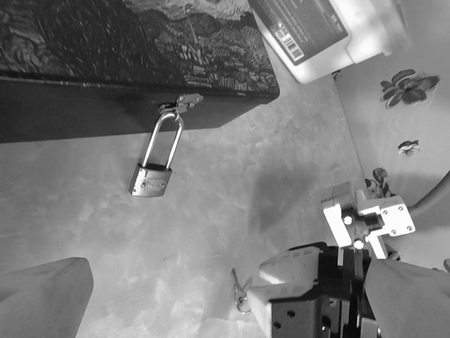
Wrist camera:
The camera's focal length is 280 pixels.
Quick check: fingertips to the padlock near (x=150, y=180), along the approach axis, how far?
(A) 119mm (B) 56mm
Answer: A
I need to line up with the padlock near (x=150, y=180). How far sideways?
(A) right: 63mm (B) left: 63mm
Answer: B
